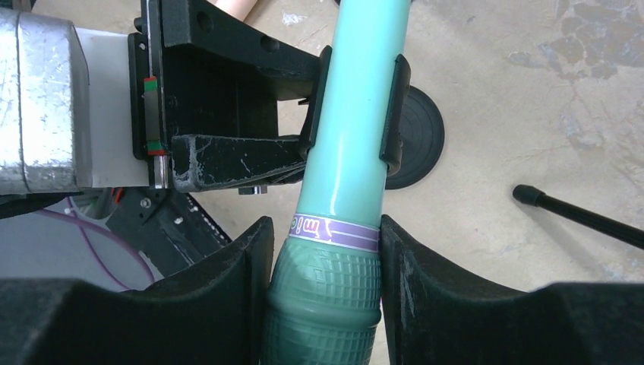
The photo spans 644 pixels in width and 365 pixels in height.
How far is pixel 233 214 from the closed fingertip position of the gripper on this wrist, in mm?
296

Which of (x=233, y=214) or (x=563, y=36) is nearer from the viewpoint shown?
(x=563, y=36)

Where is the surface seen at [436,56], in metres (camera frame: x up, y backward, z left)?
(0.135, -0.337, -0.111)

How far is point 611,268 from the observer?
317mm

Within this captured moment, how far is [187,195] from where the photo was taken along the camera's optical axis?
0.434 m

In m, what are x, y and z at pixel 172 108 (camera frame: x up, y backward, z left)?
(0.031, -0.126, 0.060)

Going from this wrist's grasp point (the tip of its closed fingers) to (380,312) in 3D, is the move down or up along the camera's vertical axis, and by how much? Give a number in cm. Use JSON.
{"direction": "down", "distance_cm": 3.0}

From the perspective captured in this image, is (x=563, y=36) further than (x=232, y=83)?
Yes

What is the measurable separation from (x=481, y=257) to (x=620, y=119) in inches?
7.09

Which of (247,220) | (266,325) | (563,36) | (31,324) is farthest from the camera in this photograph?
(247,220)

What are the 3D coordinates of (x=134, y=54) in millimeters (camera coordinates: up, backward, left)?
(50, -124, 74)

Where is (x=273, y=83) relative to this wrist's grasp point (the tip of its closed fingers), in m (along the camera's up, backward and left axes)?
(0.067, -0.014, 0.025)

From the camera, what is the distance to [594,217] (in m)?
0.262

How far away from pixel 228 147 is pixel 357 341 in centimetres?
8.8

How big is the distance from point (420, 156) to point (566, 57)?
161 millimetres

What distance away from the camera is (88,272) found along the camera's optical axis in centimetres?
48.6

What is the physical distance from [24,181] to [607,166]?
0.408 meters

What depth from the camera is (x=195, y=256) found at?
43.8 centimetres

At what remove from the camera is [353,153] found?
124 mm

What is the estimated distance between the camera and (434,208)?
35.5 cm

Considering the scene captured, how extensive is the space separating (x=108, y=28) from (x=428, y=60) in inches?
16.48

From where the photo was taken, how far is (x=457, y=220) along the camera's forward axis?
35.0cm

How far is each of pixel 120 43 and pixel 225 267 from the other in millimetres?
96

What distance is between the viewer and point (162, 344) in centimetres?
5.2

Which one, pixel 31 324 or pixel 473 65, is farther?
pixel 473 65

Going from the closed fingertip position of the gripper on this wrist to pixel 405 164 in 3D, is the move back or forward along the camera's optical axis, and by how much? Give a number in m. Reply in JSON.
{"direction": "forward", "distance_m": 0.196}

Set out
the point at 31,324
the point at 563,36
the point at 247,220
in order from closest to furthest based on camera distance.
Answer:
1. the point at 31,324
2. the point at 563,36
3. the point at 247,220
